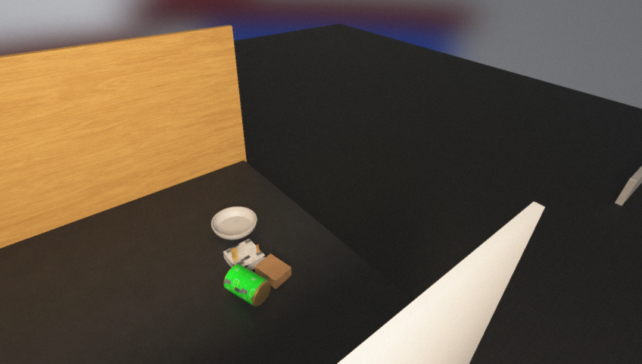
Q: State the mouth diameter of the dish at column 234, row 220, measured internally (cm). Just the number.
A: 14.1
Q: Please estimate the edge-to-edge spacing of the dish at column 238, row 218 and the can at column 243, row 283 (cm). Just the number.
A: 14.2
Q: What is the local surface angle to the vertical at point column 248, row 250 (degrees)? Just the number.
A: 90
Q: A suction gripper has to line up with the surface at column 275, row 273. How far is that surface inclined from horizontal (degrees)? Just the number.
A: 1
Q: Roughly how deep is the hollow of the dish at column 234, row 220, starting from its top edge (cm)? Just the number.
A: 2.9
